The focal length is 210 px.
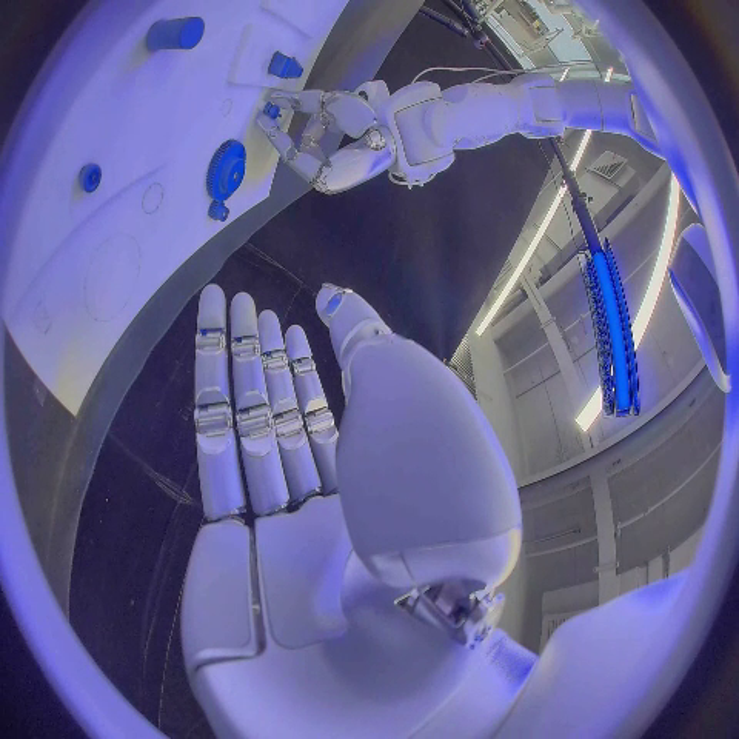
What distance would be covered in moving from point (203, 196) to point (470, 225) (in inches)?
40.90

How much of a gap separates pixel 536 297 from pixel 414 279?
2227mm

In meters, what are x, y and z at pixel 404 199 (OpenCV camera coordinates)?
(0.175, -0.568, 0.752)

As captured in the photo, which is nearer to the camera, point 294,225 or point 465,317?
point 294,225

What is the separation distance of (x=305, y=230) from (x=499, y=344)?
9.538ft

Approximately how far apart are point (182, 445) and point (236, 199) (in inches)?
25.57

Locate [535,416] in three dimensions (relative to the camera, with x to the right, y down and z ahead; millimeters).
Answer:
(2025, 452, 1917)

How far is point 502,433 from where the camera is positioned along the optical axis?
1.751 meters

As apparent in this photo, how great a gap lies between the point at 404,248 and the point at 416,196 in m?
0.198

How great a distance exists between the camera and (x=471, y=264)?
94.0 cm

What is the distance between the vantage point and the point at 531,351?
2.174 metres

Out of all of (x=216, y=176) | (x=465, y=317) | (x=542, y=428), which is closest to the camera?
(x=216, y=176)

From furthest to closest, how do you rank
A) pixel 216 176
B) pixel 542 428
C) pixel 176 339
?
pixel 542 428 → pixel 176 339 → pixel 216 176

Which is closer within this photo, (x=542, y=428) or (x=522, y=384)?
(x=542, y=428)

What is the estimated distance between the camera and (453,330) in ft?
3.859

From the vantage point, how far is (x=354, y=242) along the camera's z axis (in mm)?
843

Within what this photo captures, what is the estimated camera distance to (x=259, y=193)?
282mm

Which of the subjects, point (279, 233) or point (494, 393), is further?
point (494, 393)

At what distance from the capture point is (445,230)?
2.746ft

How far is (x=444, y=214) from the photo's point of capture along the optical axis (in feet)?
2.612

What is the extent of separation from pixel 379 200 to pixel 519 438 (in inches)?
96.91

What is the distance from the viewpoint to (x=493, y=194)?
0.732 m

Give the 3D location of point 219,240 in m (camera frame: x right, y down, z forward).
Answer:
(-0.213, -0.152, 0.244)
